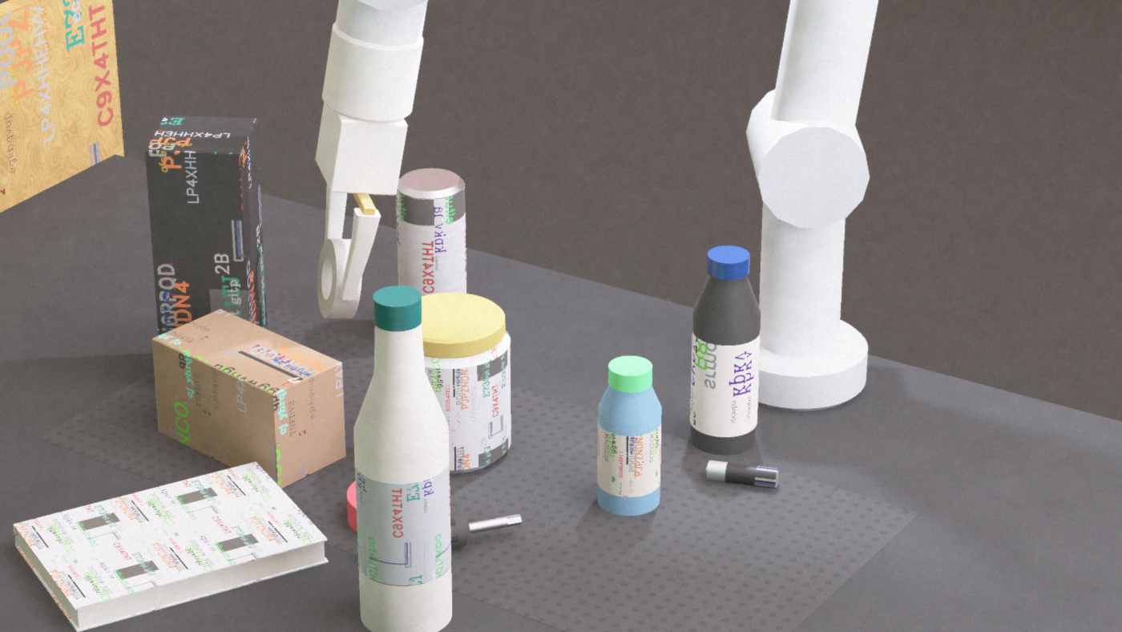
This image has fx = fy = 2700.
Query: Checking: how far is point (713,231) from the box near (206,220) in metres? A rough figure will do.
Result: 2.1 metres.
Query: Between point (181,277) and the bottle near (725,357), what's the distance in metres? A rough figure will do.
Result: 0.4 metres.
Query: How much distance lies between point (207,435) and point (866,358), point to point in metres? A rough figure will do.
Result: 0.5 metres.
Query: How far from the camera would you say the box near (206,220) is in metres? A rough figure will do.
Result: 2.0 metres.
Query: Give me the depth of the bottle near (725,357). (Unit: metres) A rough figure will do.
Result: 1.9 metres.
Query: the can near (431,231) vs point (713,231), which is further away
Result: Point (713,231).
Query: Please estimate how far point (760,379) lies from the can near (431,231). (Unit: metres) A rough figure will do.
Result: 0.3 metres.
